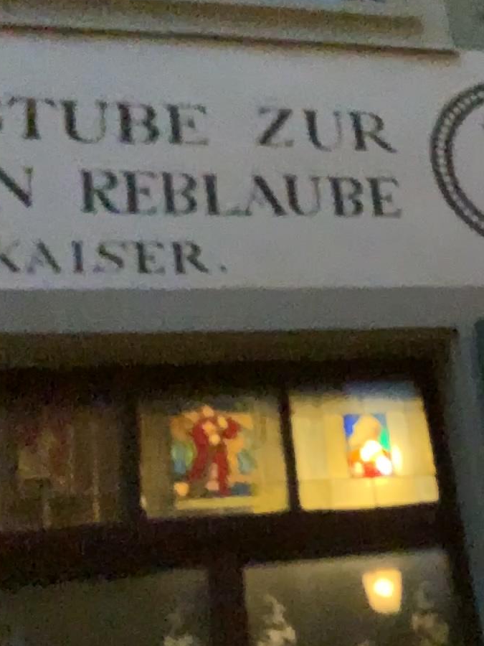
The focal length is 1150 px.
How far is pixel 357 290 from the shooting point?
3602mm

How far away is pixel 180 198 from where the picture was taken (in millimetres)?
3657

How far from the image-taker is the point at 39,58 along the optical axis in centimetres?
377

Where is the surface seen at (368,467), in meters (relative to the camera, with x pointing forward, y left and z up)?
(3.63, -0.40, -0.46)

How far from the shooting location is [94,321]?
135 inches

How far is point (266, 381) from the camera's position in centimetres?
368

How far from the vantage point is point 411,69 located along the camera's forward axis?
158 inches

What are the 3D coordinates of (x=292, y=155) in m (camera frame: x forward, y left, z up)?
(3.79, -0.17, 0.55)

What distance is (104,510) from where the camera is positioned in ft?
11.3

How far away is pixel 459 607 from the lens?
3.48 meters

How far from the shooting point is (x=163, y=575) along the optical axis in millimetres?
3381
